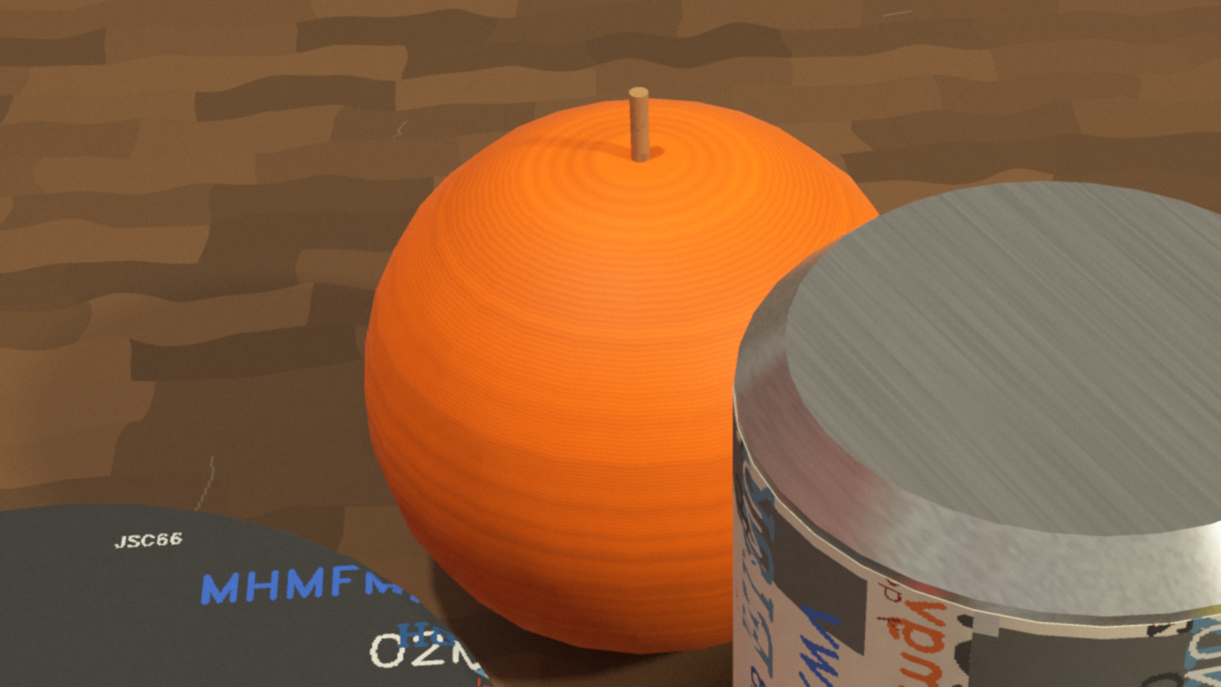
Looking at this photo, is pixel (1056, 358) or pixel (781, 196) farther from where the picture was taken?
pixel (781, 196)
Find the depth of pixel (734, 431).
195 millimetres
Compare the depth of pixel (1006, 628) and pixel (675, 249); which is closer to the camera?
pixel (1006, 628)
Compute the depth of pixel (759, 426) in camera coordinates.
188 millimetres
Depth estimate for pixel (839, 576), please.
181 millimetres
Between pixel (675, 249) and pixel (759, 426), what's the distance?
123 millimetres
